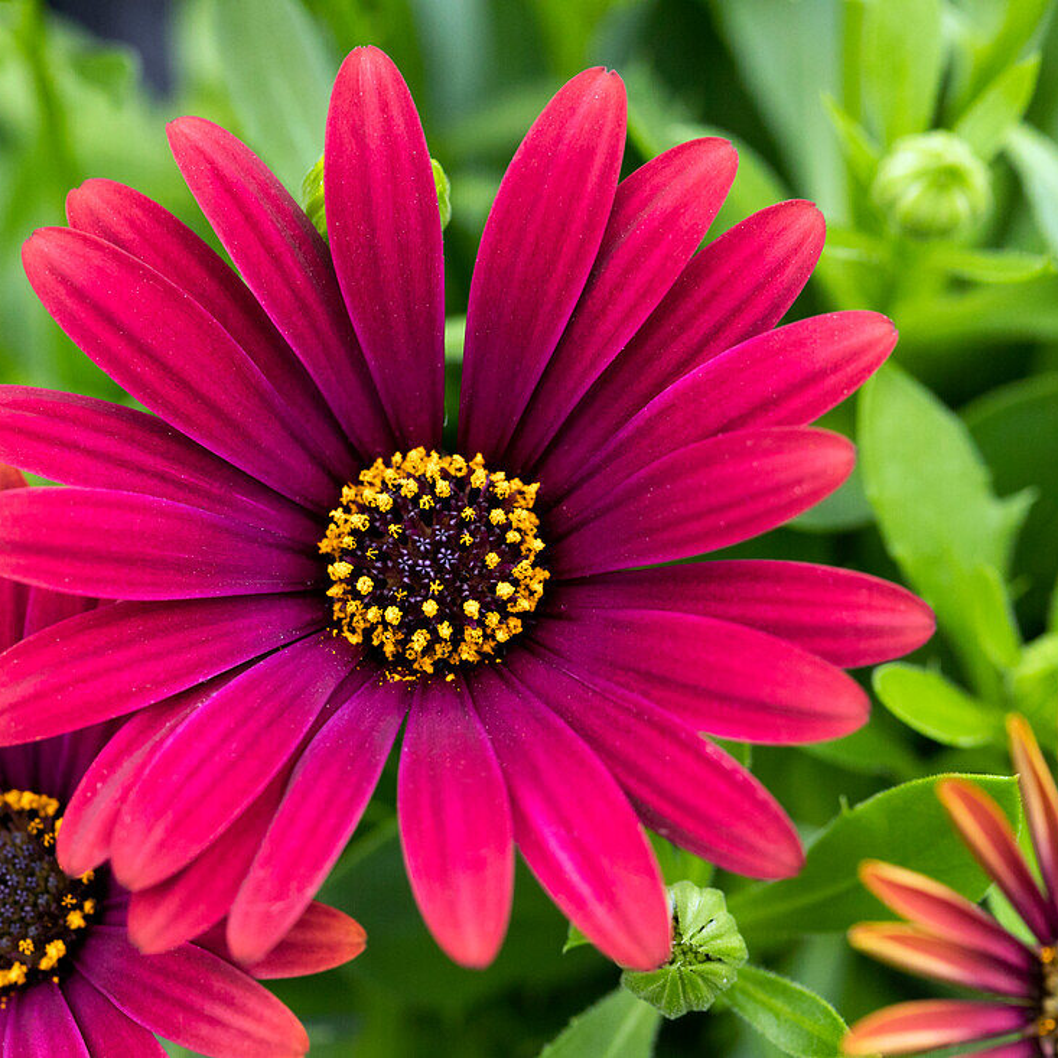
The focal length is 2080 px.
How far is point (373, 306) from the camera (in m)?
0.134
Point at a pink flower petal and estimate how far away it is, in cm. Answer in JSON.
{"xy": [388, 238], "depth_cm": 13.1}
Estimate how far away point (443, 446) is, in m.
0.148
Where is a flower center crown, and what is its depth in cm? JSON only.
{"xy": [432, 562], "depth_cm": 14.4}
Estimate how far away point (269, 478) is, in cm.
13.8
